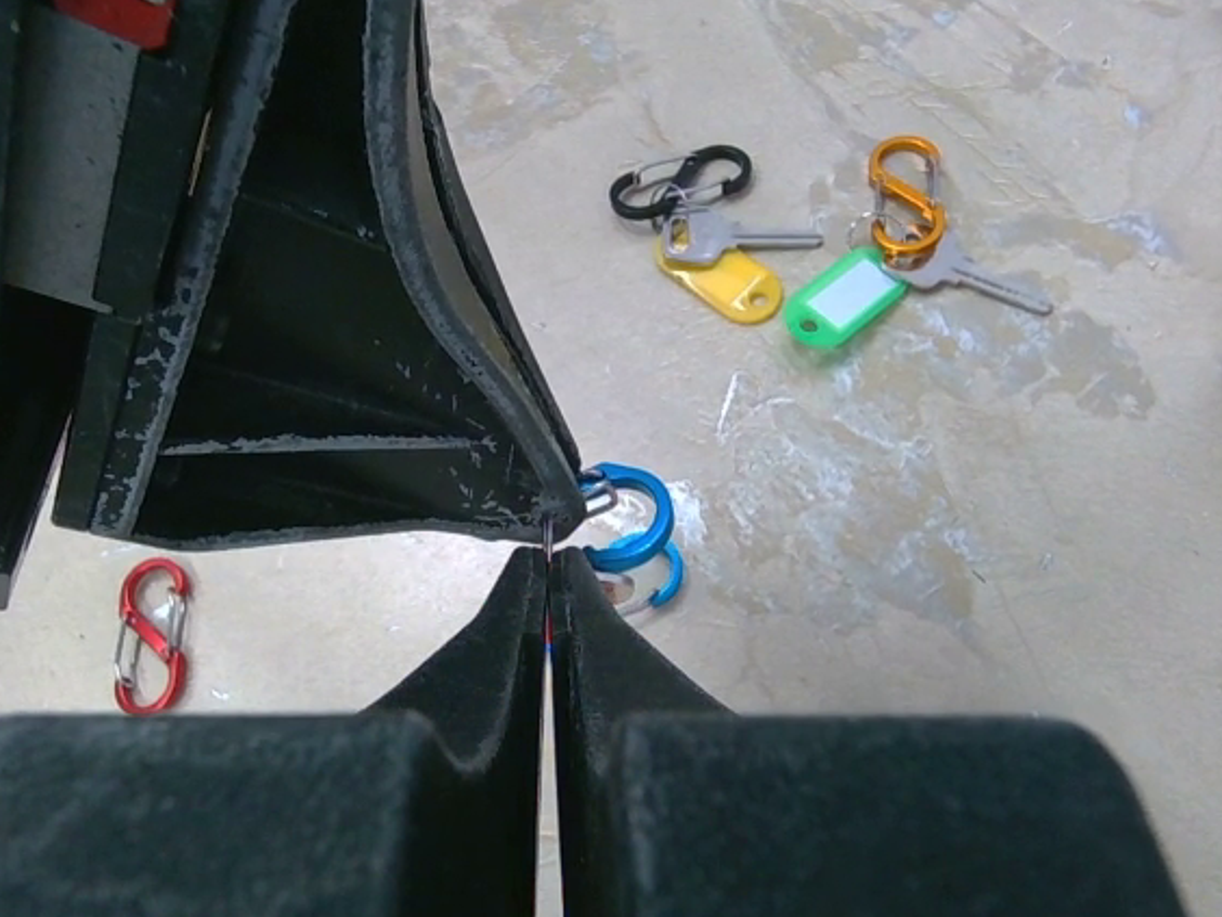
(1) Is it false that the green-tagged key near (854, 289) sits left of the photo's centre?
Solution: yes
(2) Pulled directly away from the camera, would the blue clip near (633, 549) lead the way ahead of the orange clip near (889, 185)?
Solution: no
(3) When the blue clip near (633, 549) is pulled away from the green-tagged key near (854, 289), which side of the blue clip near (633, 549) goes last, right or left?
Solution: right
(4) To pan the camera from the orange clip near (889, 185) toward the blue clip near (633, 549), which way should it turn, left or right?
Solution: left
(5) For someone opposite the camera, to bring the orange clip near (889, 185) closer to the black clip near (681, 189), should I say move it to your left or right?
Solution: right
(6) Which direction should the blue clip near (633, 549) be pushed, away from the camera or toward the camera, so it ends up the same distance from the lens as the yellow-tagged key near (735, 287)?
Solution: away from the camera
